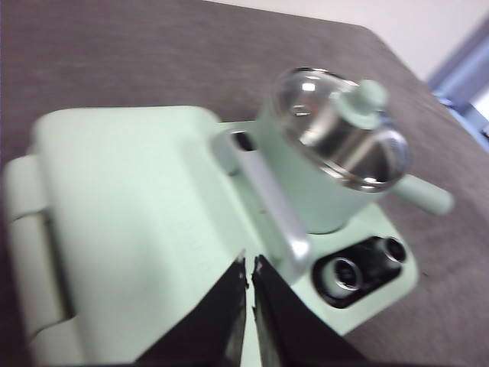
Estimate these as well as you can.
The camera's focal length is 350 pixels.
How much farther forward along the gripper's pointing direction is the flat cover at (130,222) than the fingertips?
The flat cover at (130,222): 121 millimetres.
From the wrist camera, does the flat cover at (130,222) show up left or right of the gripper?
Left!
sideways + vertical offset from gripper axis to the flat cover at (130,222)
The gripper should go 88 millimetres left and 43 millimetres down.
